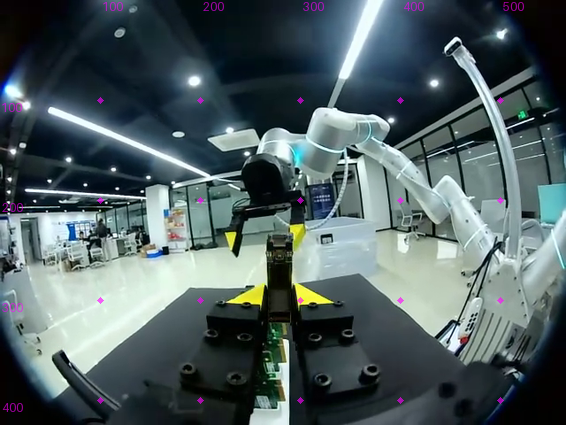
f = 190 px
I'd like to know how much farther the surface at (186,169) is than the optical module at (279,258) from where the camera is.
Around 4.77 m.
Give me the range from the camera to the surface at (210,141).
Around 3.30 m.
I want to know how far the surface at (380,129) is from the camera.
Around 0.57 m.
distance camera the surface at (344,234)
Around 2.29 m.
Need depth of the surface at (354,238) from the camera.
Around 2.29 m.
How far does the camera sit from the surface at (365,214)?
Around 5.31 m.
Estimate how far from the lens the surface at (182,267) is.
Around 3.69 m.
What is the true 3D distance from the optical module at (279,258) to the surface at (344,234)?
Around 2.32 m.
